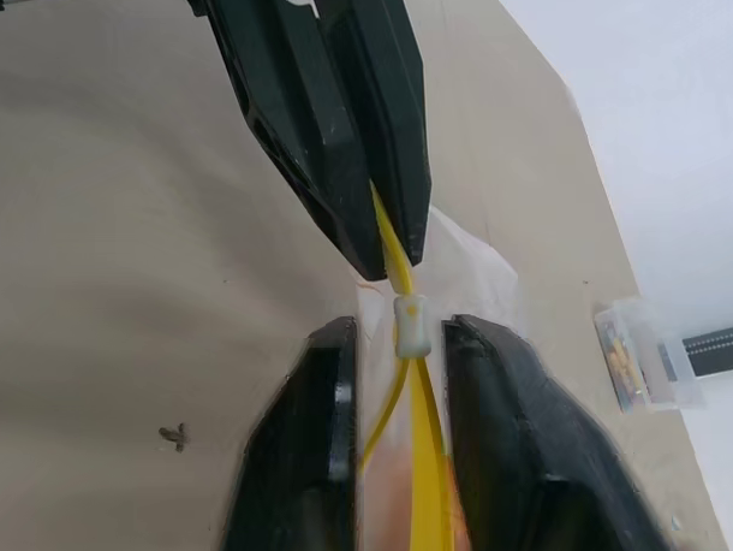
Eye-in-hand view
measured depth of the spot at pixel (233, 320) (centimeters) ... 15.2
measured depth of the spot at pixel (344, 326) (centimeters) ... 8.6
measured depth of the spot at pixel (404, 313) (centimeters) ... 8.9
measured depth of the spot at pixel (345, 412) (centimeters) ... 6.9
